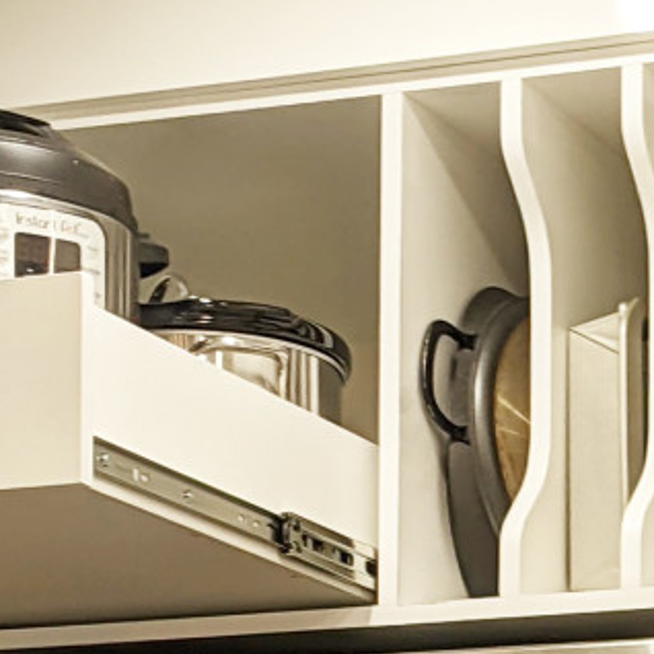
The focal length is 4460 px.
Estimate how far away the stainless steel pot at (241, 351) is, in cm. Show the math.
Endpoints: (143, 305), (342, 401)
Real size ≈ 19.8 cm
Size in the image = √((342 - 143)² + (401 - 305)²) = 221 px
Depth = focal length · real size / size in the image = 4460 · 19.8 / 221 = 399.6 cm
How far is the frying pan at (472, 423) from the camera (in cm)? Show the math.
Endpoints: (481, 289), (479, 598)
Real size ≈ 28.4 cm
Size in the image = √((481 - 479)² + (598 - 289)²) = 309 px
Depth = focal length · real size / size in the image = 4460 · 28.4 / 309 = 409.9 cm
